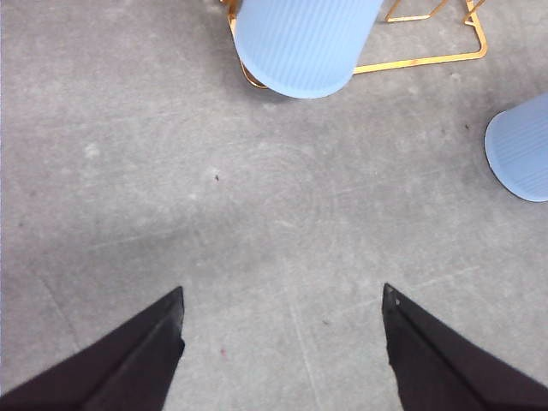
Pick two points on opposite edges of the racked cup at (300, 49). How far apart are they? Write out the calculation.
True span ≈ 7.8 cm
Edge pixels: (236, 49), (361, 49)
Span in pixels = 361 - 236 = 125 px
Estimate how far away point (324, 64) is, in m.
0.23
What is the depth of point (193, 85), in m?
0.28
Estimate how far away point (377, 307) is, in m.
0.27
